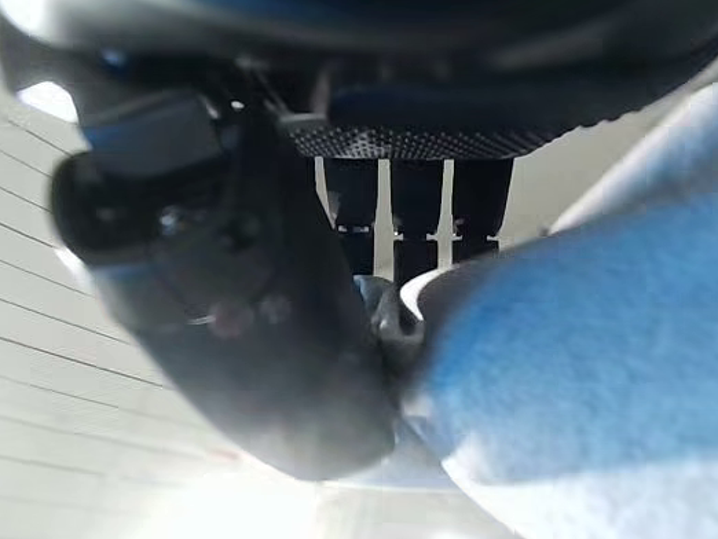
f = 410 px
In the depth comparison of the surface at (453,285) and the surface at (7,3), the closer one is the surface at (7,3).
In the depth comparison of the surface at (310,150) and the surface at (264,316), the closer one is the surface at (264,316).
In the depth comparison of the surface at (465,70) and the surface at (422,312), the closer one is the surface at (465,70).
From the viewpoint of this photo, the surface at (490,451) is 63 mm away.
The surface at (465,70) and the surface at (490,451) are 56 mm apart.
